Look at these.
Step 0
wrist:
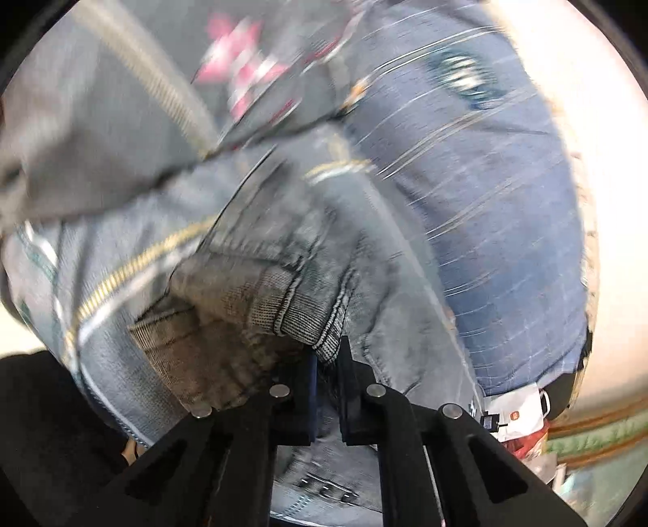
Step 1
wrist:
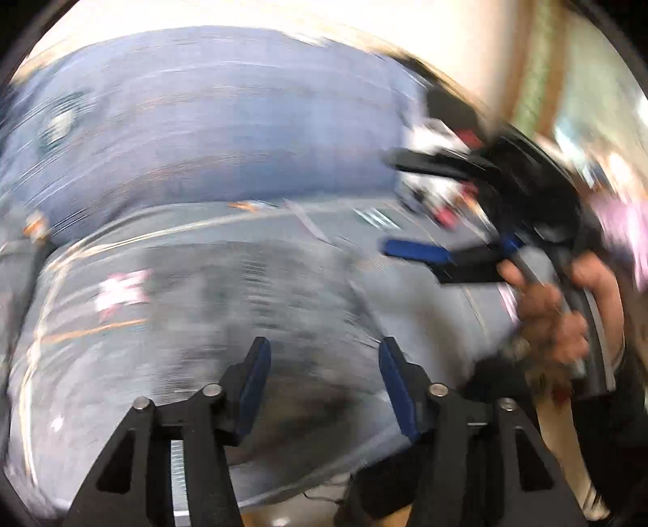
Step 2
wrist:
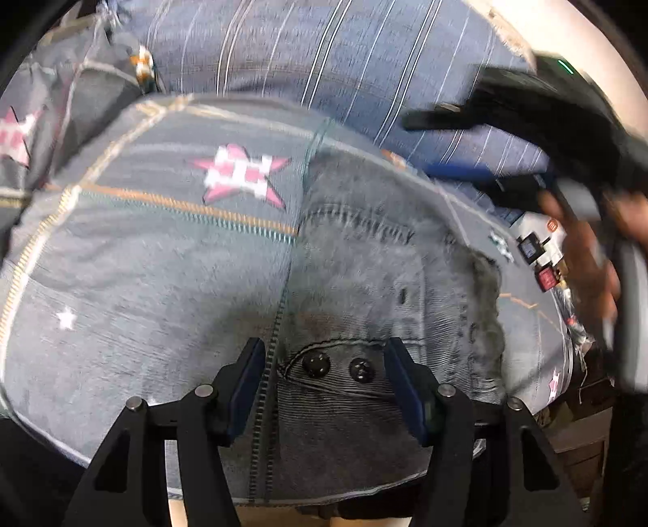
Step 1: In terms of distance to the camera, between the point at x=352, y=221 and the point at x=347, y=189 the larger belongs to the point at x=347, y=189.
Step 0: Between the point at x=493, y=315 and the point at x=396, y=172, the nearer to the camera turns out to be the point at x=396, y=172.
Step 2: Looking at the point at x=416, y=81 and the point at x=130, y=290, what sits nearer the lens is the point at x=130, y=290.
